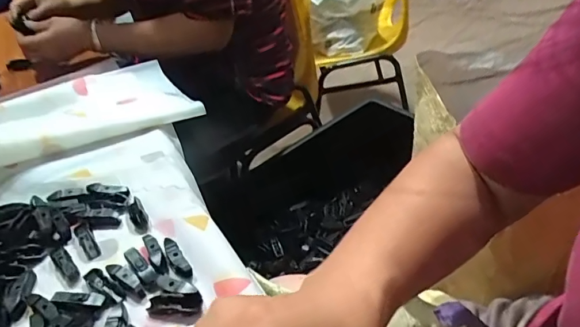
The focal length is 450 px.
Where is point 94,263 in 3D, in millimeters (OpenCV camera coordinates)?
(-207, 106, 479)

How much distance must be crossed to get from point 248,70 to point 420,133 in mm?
473

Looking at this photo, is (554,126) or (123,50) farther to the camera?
(123,50)

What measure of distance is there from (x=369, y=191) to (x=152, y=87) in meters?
0.66

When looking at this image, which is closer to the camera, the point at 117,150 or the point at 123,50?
the point at 117,150

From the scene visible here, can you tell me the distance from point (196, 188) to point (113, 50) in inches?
18.06

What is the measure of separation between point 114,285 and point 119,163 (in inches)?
7.52

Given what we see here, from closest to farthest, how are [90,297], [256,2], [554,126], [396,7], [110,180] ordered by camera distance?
1. [554,126]
2. [90,297]
3. [110,180]
4. [256,2]
5. [396,7]

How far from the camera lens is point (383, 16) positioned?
1362 millimetres

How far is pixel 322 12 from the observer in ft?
4.01

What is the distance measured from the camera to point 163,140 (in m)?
0.64

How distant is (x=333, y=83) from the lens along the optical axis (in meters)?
1.34

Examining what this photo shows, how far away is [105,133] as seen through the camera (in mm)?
627

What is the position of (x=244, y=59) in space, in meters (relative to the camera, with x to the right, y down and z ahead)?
(-0.092, -0.209, 0.905)

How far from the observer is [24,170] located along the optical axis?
60.2 cm

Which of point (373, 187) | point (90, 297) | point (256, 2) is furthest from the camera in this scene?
point (373, 187)

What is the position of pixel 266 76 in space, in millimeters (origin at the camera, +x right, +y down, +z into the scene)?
(-49, -183, 955)

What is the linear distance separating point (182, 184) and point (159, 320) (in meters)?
0.18

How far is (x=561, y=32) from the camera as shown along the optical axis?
25.6cm

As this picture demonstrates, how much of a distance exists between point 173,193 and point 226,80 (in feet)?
1.33

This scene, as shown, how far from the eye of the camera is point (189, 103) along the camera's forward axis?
70.4 cm

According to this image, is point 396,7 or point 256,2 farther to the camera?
point 396,7

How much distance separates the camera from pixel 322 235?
0.96m
